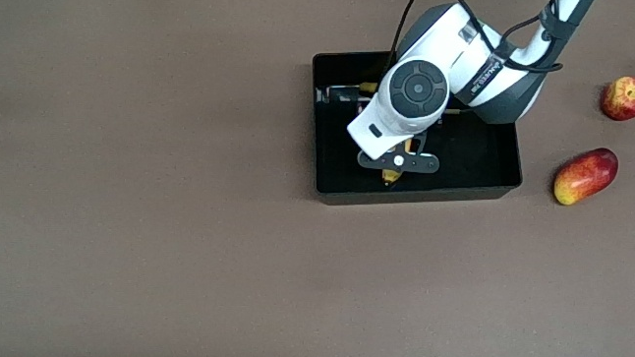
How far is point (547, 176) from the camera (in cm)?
109.5
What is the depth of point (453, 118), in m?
1.132
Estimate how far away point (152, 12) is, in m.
1.207
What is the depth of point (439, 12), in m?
0.804
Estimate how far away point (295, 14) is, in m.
1.204
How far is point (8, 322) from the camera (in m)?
1.022
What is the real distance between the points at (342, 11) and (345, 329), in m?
0.579
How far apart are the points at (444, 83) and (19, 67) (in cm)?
82.5
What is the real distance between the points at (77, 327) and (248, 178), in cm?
35.9
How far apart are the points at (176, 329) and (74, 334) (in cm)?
16.0
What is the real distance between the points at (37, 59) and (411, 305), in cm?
80.1
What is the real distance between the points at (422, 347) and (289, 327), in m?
0.213
